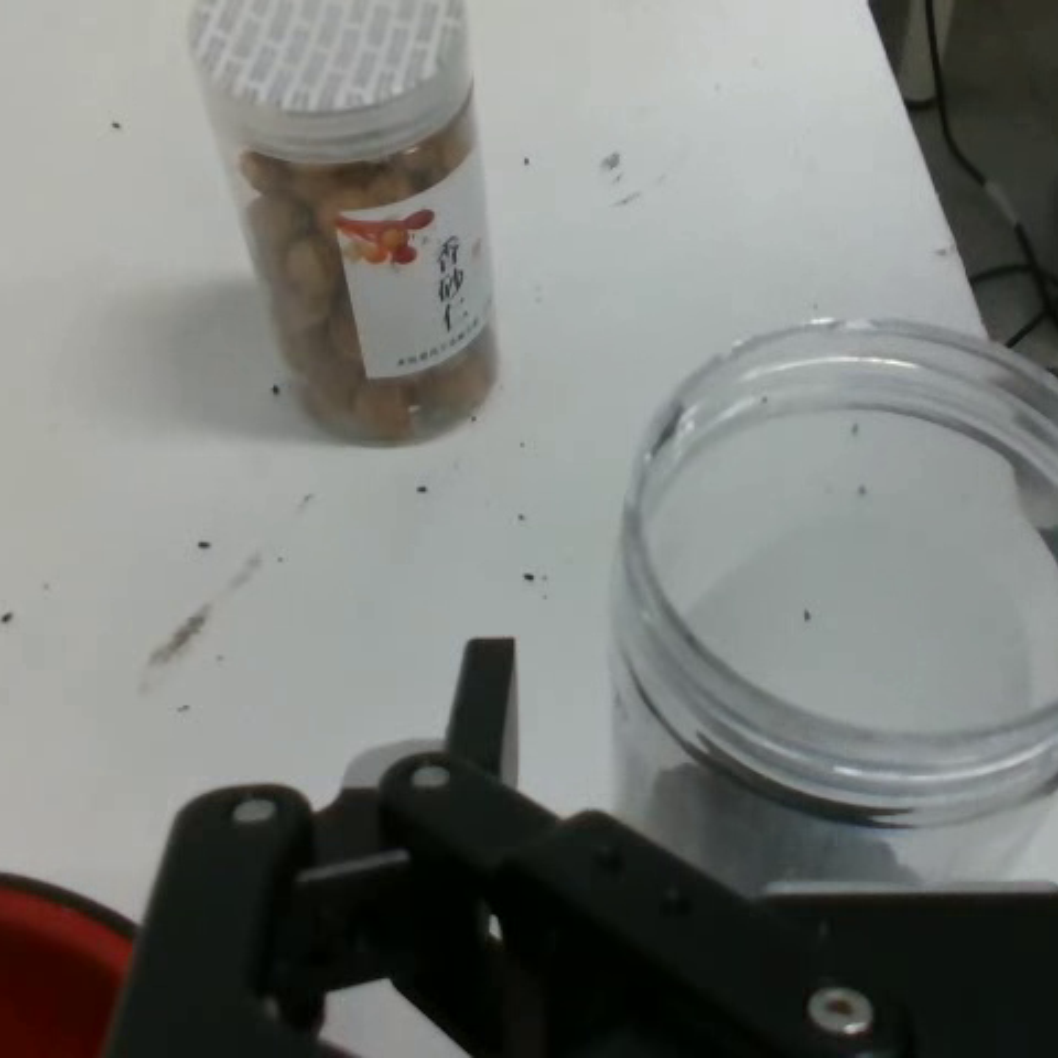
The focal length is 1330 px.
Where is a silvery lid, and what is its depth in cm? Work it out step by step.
Pixel: (309, 78)
Edges: (203, 80), (470, 80)
Span in the image = 470 - 203 = 267 px
True span ≈ 6.0 cm
Distance = focal length · true span / span in the image = 1330 · 6.0 / 267 = 29.9 cm
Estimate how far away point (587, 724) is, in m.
0.337
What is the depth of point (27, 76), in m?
0.490
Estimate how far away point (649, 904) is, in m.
0.108
